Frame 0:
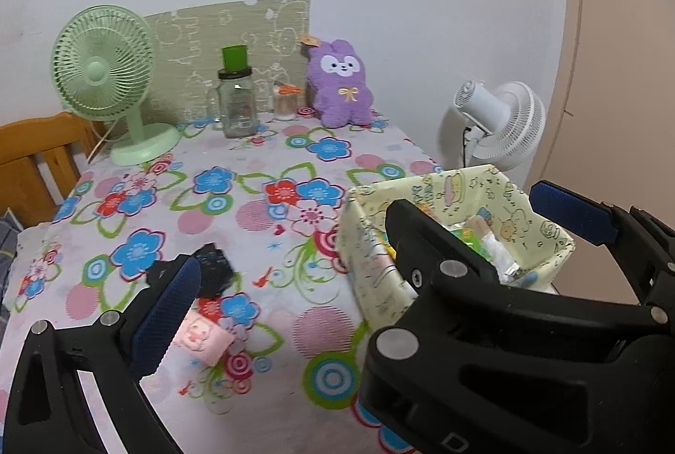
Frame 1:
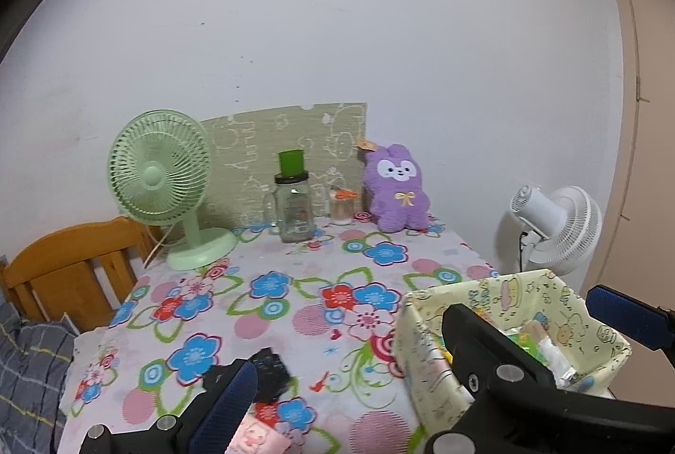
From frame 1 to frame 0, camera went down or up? down
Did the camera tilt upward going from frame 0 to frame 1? yes
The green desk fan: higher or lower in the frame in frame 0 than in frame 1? higher
